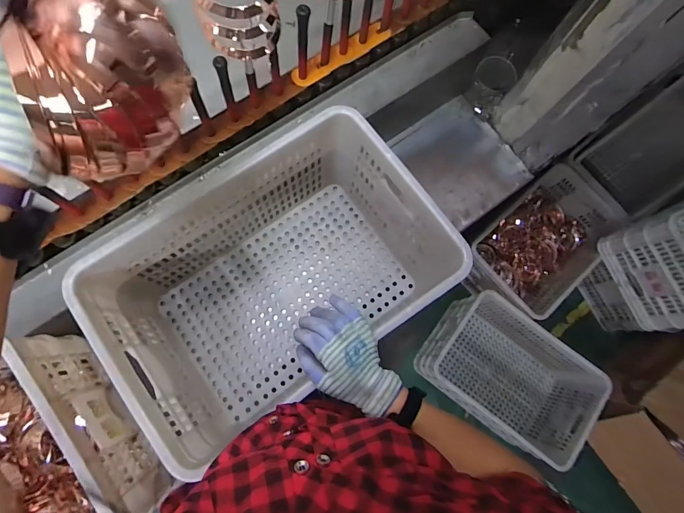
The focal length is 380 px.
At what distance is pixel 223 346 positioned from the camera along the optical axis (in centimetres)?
80.0

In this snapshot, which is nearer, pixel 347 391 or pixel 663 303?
pixel 347 391

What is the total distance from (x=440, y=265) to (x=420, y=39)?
0.490 m

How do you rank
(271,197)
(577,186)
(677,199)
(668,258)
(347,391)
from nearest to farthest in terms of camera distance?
(347,391) → (271,197) → (668,258) → (677,199) → (577,186)

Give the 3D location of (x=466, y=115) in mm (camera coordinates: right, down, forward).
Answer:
(323, -367, 977)

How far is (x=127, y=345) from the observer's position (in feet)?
1.931

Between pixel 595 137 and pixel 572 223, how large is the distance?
0.375 metres

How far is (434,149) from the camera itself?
3.162 ft

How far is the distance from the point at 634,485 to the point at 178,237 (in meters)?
1.563

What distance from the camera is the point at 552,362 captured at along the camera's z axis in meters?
1.424

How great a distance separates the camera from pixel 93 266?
0.550m

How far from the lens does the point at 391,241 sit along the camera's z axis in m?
0.836

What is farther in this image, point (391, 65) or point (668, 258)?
point (668, 258)

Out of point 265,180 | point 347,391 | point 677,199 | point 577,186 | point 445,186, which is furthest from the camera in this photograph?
point 577,186

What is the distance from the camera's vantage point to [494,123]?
962 mm

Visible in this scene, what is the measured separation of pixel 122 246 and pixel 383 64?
2.006 ft

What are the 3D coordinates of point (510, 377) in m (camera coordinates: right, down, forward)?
(0.689, 0.494, 1.536)

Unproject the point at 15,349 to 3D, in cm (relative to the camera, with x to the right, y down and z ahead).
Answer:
(-44.5, 12.7, 51.2)

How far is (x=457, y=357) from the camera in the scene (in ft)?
4.944

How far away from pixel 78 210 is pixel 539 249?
60.65 inches

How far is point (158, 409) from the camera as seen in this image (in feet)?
1.771

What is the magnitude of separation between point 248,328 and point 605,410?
4.287 ft

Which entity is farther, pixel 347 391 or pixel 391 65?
pixel 391 65
